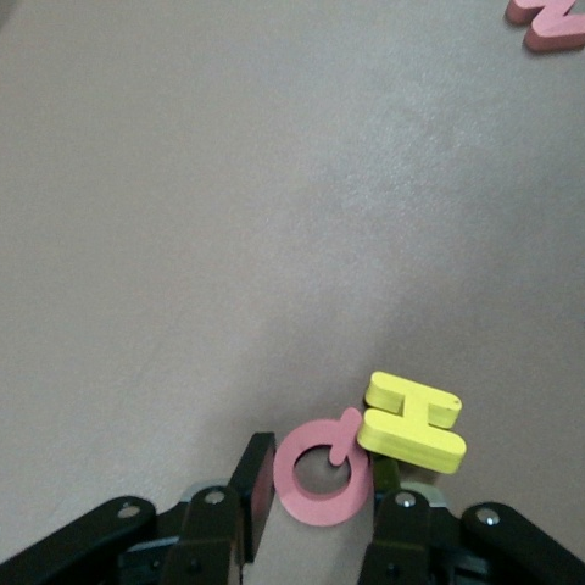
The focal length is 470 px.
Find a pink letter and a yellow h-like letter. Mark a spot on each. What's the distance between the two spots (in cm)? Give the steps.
Pink letter: pixel (332, 508), depth ≈ 15.1 cm
Yellow h-like letter: pixel (405, 425), depth ≈ 14.0 cm
Gap in the image plane ≈ 3.7 cm
Depth gap = 15.1 − 14.0 = 1.1 cm
Straight-line distance = √(gap in the image plane² + depth gap²) = √(3.7² + 1.1²) = 3.9 cm
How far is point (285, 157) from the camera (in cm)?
17.6
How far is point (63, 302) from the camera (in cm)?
16.5
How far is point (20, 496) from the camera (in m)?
0.155
